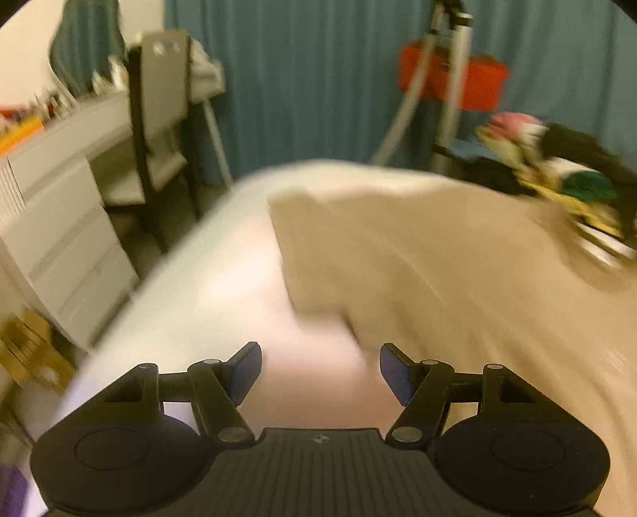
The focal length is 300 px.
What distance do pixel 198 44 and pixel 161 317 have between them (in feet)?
5.344

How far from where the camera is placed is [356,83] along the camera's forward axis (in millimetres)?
1130

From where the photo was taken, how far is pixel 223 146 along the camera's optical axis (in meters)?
1.540

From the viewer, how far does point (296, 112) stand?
130.7 cm

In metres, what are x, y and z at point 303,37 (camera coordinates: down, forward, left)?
(-1.087, 1.032, 0.072)

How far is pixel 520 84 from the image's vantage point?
0.859 meters

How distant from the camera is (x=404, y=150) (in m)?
1.190

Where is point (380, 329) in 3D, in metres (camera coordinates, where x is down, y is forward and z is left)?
(0.036, 0.186, -0.040)

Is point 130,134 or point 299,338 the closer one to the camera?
point 299,338

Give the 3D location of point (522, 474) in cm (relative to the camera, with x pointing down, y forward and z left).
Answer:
(4.1, 3.9, -4.2)

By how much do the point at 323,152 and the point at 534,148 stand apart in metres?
0.992

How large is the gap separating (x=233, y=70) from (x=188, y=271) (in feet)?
4.868

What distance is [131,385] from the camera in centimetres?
7.5

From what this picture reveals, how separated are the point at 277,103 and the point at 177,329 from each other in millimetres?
1424

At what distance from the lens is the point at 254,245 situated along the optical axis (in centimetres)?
26.2

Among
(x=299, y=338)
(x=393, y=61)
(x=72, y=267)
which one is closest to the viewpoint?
(x=299, y=338)

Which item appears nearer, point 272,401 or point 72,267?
point 272,401

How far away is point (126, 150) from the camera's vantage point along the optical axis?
87.6cm

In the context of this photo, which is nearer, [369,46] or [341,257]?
[341,257]

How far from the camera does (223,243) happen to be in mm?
264

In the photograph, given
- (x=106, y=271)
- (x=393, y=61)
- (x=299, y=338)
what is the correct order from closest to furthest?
(x=299, y=338) < (x=106, y=271) < (x=393, y=61)

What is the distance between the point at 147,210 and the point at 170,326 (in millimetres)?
887

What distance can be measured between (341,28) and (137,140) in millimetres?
969
